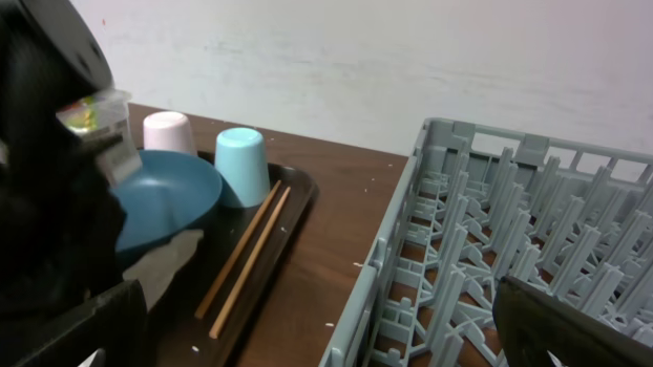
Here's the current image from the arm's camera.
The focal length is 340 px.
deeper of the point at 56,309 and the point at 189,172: The point at 189,172.
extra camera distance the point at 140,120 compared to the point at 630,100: 0.192 m.
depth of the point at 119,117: 0.487 m.
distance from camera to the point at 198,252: 0.354 m.
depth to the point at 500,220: 0.373 m.
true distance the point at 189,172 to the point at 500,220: 0.371 m.
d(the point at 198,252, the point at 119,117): 0.271 m.
